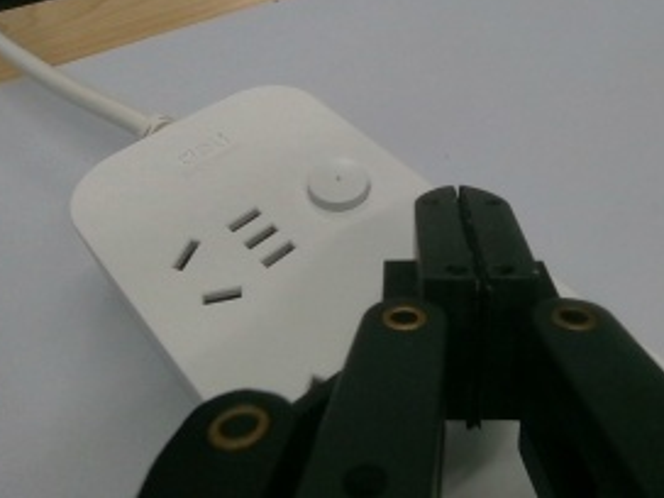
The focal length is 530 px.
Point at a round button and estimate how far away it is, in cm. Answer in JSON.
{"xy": [335, 184], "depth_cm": 12.2}
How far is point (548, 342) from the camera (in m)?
0.067
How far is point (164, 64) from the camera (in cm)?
20.2
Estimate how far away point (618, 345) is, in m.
0.066
